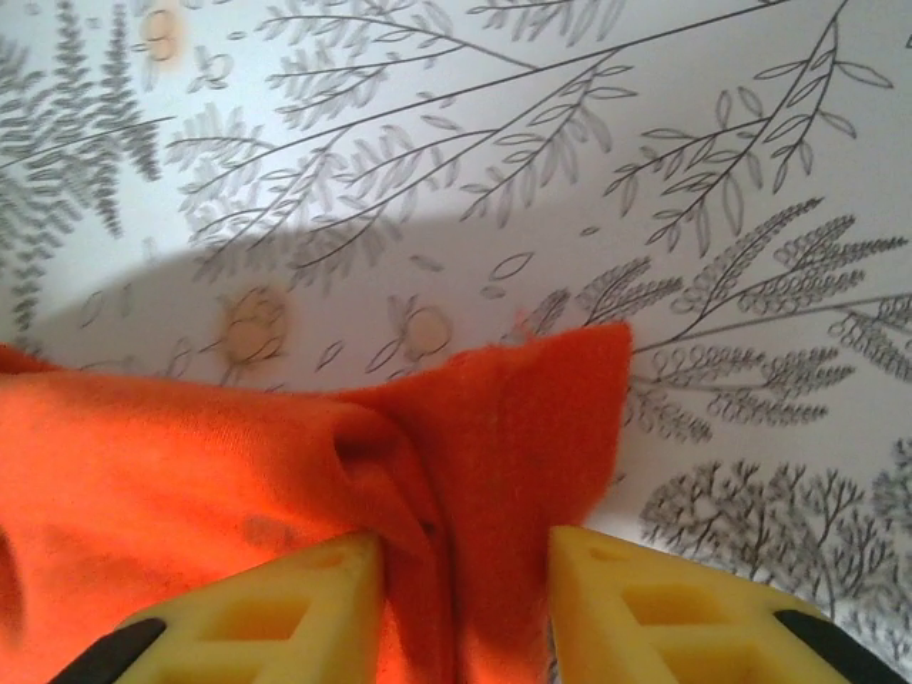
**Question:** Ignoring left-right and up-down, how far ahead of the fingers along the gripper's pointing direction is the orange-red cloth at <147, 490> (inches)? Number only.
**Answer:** 0.7

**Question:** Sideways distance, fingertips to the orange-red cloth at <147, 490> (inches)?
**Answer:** 2.5 left

